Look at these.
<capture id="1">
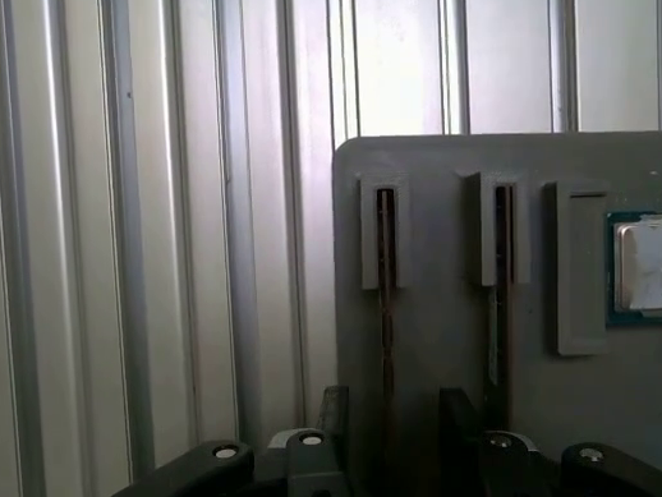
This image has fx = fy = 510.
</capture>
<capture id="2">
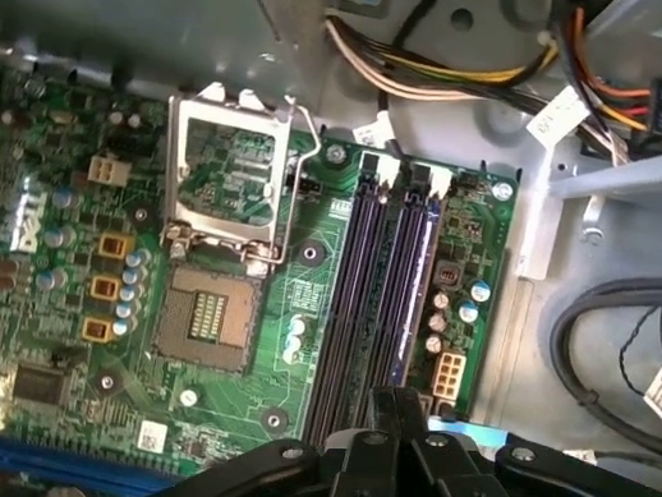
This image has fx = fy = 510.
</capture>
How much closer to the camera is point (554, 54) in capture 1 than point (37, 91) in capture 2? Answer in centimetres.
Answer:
4.8 centimetres
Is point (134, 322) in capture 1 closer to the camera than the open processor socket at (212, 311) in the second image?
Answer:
Yes
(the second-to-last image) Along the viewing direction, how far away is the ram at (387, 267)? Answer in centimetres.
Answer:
15.8 centimetres
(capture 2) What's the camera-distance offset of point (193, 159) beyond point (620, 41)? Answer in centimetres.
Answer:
5.4 centimetres
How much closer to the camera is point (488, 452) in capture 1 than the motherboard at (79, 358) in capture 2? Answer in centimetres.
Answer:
12.2 centimetres
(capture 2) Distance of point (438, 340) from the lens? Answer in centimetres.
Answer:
20.4 centimetres
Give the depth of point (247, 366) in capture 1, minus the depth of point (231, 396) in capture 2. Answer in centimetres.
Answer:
-3.8 centimetres
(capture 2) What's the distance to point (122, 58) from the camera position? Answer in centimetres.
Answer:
19.5 centimetres
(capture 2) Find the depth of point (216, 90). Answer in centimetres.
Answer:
18.9 centimetres
